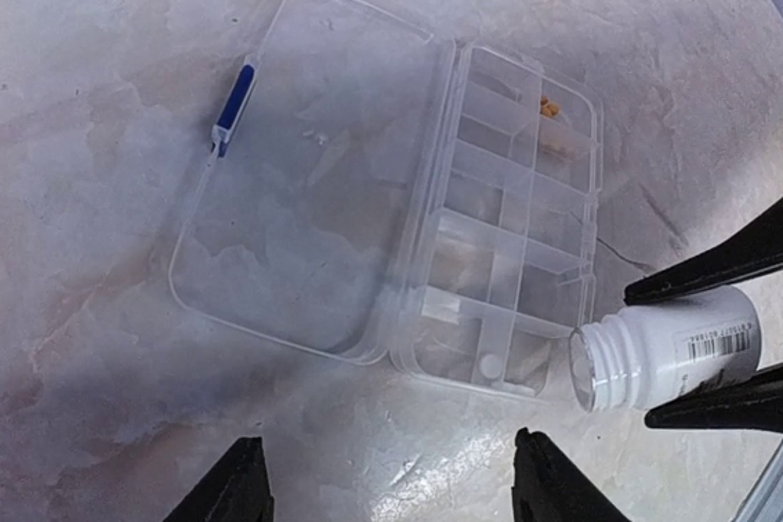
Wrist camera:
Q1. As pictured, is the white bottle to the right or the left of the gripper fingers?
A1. right

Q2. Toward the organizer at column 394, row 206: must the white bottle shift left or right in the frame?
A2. left

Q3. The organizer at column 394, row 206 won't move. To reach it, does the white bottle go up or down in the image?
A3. up

